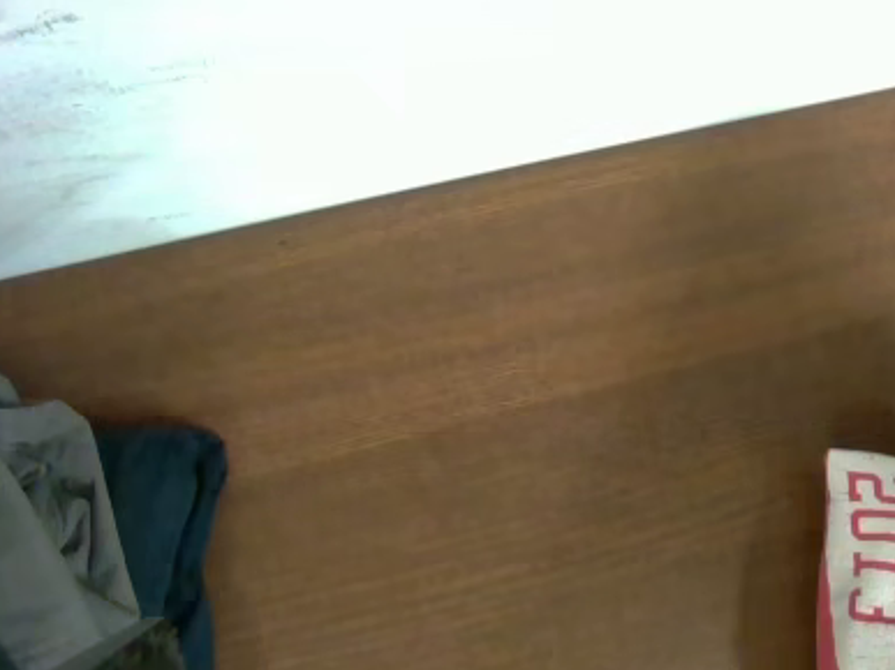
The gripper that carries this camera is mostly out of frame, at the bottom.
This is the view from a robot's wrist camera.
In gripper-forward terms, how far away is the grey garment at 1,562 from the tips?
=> About 168 mm.
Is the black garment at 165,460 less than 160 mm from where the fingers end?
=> No.
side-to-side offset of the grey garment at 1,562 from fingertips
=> 224 mm left.
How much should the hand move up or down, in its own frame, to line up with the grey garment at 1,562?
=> 123 mm down.
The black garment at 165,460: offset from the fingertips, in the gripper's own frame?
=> 193 mm left, 122 mm down, 246 mm forward.
